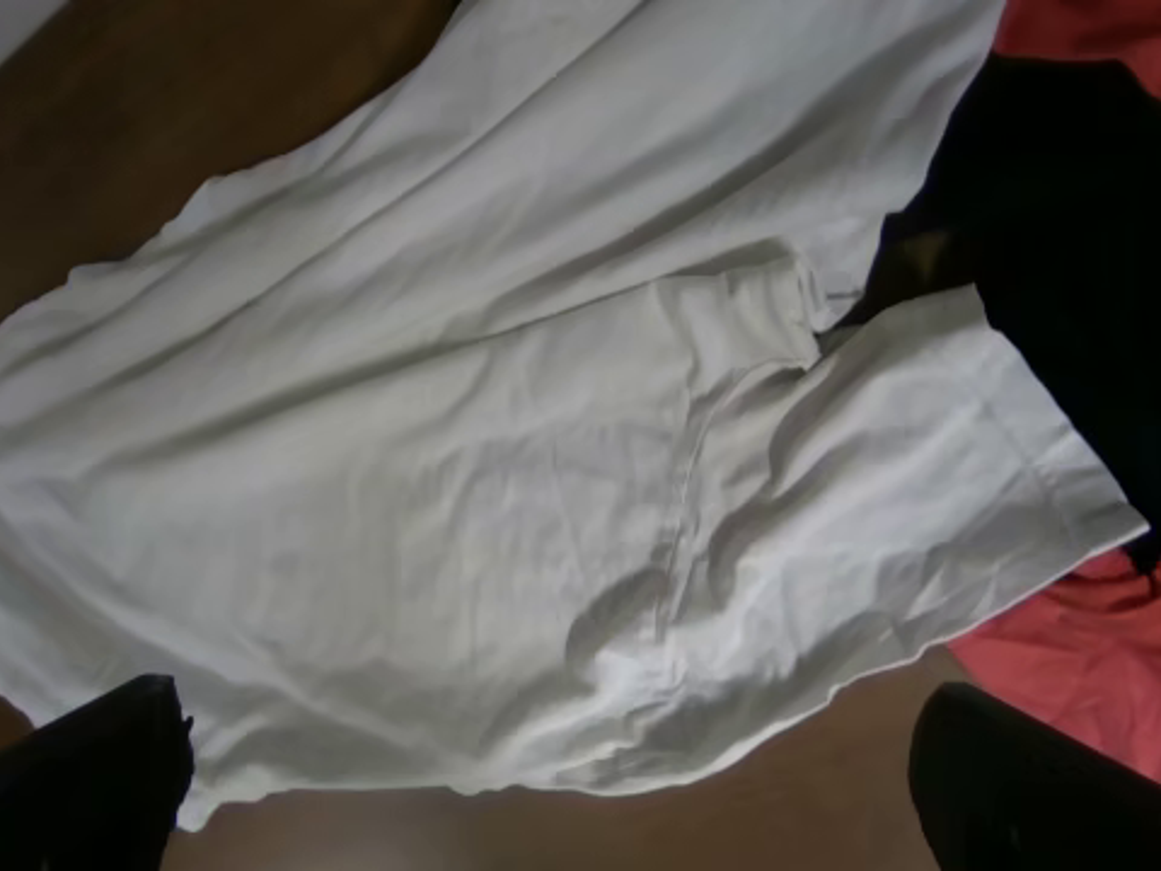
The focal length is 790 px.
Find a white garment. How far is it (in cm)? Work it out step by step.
Position in the image: (414, 460)
Edge pixels: (343, 121), (693, 777)
Size in pixels = √((693 − 343)² + (777 − 121)²) = 744 px
Real size ≈ 36.8 cm
Depth = focal length × real size / size in pixels = 790 × 36.8 / 744 = 39.1 cm
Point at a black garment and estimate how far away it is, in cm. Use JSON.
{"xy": [1084, 177], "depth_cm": 29.1}
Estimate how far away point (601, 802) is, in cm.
40.6
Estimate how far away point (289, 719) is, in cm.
43.9
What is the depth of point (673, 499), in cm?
37.3
